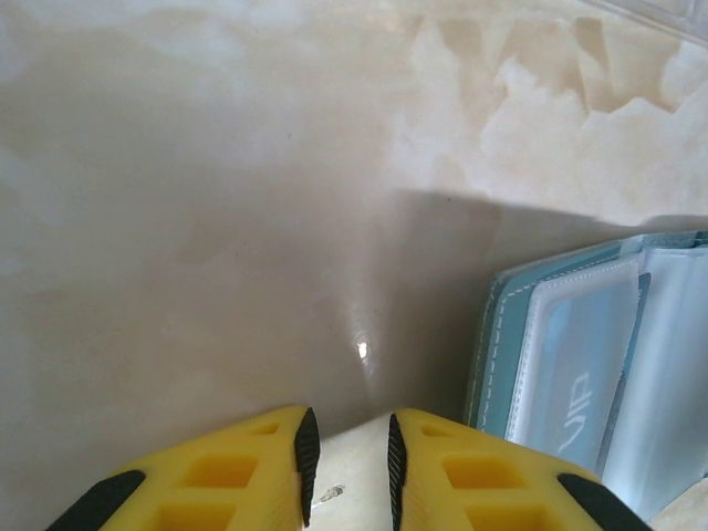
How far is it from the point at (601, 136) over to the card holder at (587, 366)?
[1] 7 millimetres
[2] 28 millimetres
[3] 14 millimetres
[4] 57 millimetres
4
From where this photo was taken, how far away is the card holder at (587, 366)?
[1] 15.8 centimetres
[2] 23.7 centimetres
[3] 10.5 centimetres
3
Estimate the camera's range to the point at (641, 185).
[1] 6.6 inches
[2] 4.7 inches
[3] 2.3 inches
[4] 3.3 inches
2
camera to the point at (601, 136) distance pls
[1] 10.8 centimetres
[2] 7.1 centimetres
1
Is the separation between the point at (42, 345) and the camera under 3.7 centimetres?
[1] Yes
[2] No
2
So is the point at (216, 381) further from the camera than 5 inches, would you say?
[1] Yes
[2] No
2
